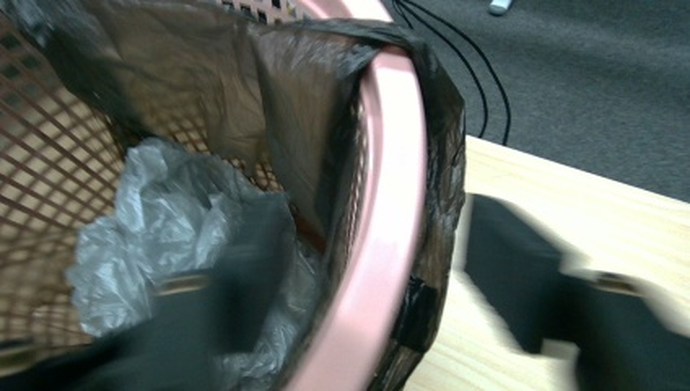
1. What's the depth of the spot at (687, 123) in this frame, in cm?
109.8
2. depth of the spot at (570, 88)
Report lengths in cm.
120.8
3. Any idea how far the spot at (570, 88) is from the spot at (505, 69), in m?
0.225
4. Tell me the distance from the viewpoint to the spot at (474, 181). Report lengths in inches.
14.7
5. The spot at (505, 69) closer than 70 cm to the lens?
no
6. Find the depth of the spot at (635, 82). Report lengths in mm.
1192
